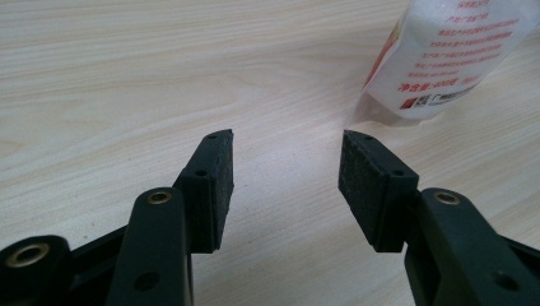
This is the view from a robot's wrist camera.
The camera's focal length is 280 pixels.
Give an estimate of the distance between the point at (36,272) and the point at (252,255). Use centimetres.
Answer:
8.4
Need the farther of the point at (252,255) and the point at (241,119) from the camera.
Answer:
point at (241,119)
What's the distance between the point at (325,233) and the point at (461,188), in centimetres?
Answer:
9.0
Now determine: the point at (93,219) or the point at (461,188), which is farther from the camera?
Answer:
point at (461,188)
What's the depth to the point at (325,233), in centimetres?
Answer:
13.3
The point at (166,166) vs the point at (36,272): is the first one farther from the camera? (Y/N)
Answer:
Y
How far is the point at (241,119) away from the point at (166,166), in centimetres?
Answer:
5.1
